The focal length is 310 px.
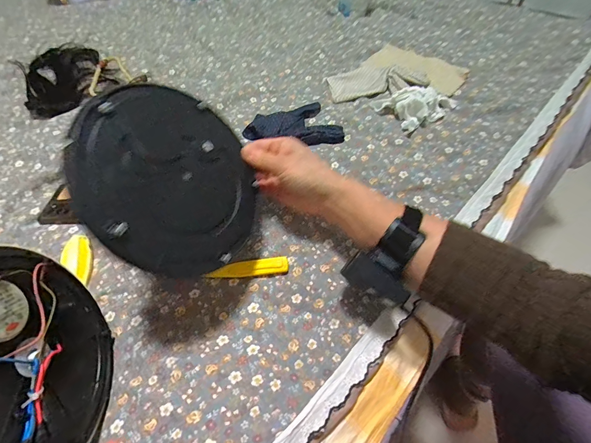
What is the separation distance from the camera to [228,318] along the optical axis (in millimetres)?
374

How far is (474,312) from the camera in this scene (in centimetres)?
29.8

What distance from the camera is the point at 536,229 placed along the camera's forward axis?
1.116m

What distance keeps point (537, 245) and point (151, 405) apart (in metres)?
1.365

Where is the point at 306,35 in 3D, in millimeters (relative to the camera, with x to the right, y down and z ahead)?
(27, -446, 752)

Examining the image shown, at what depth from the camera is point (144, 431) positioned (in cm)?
30.3

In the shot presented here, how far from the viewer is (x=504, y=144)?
49.5 centimetres

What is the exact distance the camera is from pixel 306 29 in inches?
30.22

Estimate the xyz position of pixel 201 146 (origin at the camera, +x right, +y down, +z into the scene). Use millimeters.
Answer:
(-99, -79, 330)

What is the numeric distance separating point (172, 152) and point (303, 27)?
2.113 ft

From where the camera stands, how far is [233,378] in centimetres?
33.2

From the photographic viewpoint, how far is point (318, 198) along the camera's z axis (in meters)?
0.360

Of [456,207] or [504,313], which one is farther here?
[456,207]

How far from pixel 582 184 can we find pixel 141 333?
1.154 m

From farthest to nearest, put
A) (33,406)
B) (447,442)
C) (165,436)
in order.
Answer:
1. (447,442)
2. (165,436)
3. (33,406)

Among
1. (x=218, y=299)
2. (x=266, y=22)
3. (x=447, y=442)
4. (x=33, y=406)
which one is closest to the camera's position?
(x=33, y=406)

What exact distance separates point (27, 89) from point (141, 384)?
717mm

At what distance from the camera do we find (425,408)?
2.498ft

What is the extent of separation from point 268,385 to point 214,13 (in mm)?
933

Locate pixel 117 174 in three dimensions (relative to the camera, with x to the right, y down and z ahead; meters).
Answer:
(-0.148, -0.039, 0.260)

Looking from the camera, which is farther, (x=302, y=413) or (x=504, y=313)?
(x=302, y=413)

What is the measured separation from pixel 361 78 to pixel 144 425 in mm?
637

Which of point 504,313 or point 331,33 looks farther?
point 331,33
